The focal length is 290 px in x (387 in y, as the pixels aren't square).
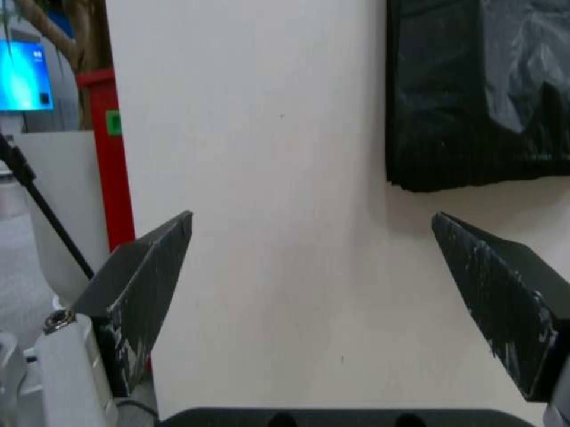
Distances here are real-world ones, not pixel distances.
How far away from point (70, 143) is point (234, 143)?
53.4 cm

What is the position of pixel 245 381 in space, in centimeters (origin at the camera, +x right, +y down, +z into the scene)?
(-7.0, 22.8, 52.6)

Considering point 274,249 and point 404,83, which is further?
point 274,249

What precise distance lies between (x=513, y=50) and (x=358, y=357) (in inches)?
15.52

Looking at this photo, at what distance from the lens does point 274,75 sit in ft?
1.39

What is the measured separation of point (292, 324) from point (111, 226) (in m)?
0.46

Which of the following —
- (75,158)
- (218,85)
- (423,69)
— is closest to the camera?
(423,69)

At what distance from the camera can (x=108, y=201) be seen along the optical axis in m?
0.65

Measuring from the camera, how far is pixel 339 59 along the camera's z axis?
1.342ft

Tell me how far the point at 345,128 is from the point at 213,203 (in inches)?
8.94

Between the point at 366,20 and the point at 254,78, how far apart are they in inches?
6.69

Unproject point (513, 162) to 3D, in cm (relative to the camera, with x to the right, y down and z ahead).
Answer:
(27.5, -4.8, 33.8)

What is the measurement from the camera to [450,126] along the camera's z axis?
1.123ft

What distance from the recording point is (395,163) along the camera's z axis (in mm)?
371

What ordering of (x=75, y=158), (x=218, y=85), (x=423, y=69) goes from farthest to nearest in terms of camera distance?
1. (x=75, y=158)
2. (x=218, y=85)
3. (x=423, y=69)

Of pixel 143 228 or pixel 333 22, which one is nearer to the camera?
pixel 333 22

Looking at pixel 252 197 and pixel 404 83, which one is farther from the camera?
pixel 252 197

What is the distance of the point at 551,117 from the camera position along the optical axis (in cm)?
33.6

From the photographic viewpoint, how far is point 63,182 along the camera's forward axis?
73.4 cm

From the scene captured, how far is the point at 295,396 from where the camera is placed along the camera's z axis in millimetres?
521

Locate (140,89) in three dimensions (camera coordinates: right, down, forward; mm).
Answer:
(-229, -152, 458)

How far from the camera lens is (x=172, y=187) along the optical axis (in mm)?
478

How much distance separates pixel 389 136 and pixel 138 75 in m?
0.39
